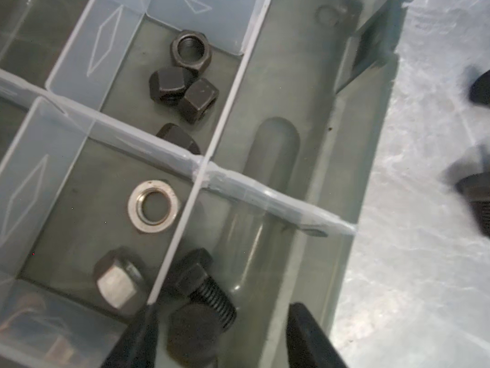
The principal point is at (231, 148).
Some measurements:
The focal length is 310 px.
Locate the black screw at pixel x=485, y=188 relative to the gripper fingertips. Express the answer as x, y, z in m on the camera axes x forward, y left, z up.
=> 0.071, -0.142, 0.029
